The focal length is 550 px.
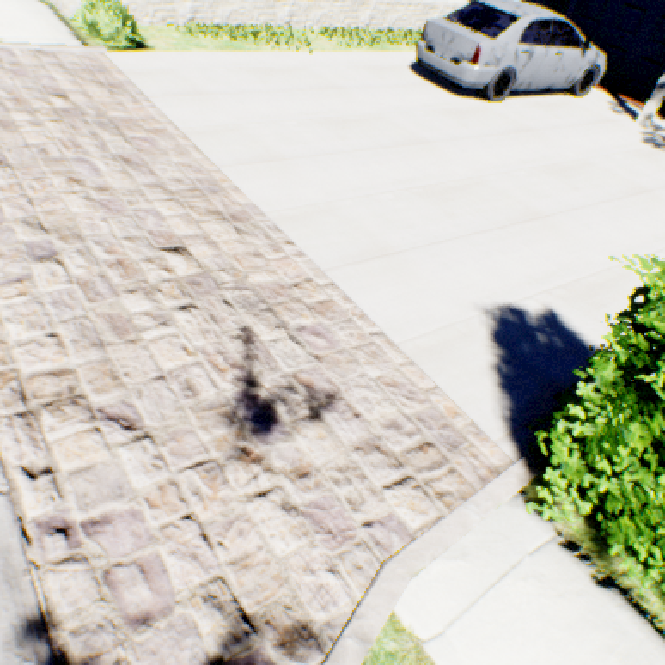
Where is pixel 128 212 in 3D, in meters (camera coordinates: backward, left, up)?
(-5.92, 2.22, 1.30)

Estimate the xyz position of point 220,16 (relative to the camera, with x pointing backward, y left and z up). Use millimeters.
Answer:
(-12466, 2545, 7143)

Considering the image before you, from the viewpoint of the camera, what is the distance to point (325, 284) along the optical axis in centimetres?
566

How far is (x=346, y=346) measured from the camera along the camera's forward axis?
496 cm

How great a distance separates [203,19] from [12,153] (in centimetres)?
769

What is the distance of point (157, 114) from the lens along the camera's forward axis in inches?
323

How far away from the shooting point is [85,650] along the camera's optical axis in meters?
2.77

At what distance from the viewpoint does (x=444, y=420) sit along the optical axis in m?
4.51

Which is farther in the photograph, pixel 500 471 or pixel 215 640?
pixel 500 471

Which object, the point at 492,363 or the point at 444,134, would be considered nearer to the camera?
the point at 492,363

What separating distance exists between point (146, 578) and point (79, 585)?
14.0 inches

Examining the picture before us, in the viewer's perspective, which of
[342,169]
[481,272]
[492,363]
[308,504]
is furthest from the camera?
[342,169]

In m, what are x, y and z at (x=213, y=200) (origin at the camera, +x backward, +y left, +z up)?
(-6.53, 1.42, 1.57)

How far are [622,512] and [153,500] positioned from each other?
9.55ft

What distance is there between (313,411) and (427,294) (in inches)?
86.0

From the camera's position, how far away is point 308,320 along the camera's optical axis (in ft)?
16.8

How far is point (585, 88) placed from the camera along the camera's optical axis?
13.2m

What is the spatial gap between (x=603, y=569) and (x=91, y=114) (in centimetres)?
804

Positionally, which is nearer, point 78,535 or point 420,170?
point 78,535

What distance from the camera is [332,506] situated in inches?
144

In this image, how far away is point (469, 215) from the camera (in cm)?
744

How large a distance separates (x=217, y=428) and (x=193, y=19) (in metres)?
11.4

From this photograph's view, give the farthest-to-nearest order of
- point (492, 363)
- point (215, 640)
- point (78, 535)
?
1. point (492, 363)
2. point (78, 535)
3. point (215, 640)
